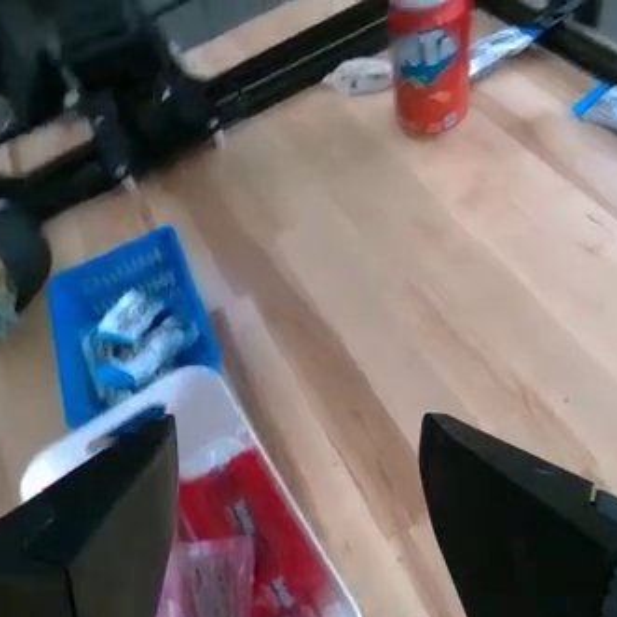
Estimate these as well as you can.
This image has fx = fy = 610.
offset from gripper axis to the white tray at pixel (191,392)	4.9 centimeters to the left, then 11.3 centimeters down
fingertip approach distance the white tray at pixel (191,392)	25.2 centimeters
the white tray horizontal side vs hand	left
